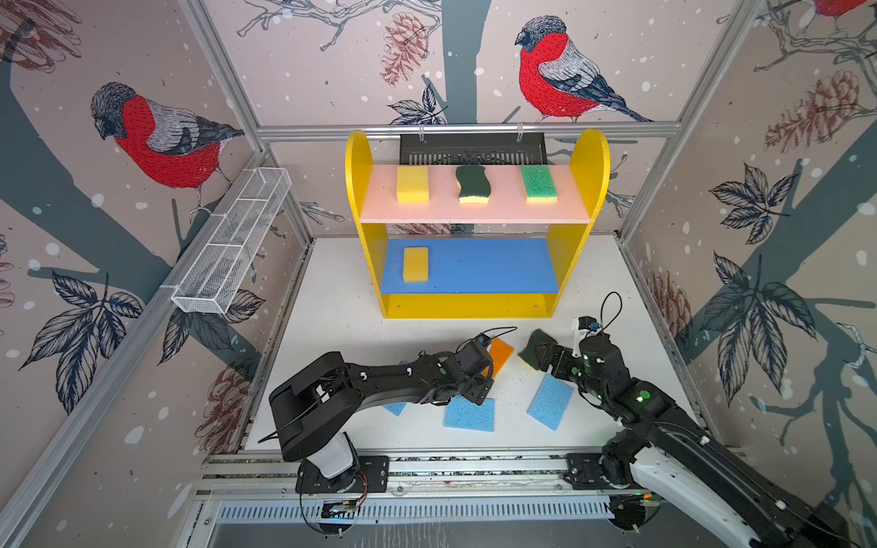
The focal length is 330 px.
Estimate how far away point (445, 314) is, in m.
1.00
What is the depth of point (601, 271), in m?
1.14
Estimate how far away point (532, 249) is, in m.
1.00
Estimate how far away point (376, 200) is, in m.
0.74
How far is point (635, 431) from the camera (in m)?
0.57
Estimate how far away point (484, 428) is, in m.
0.80
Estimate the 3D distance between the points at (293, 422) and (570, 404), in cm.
66.9
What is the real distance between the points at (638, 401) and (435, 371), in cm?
35.3
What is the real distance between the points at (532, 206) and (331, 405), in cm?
54.9
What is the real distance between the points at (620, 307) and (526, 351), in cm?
32.8
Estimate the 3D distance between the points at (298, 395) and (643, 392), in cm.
55.9
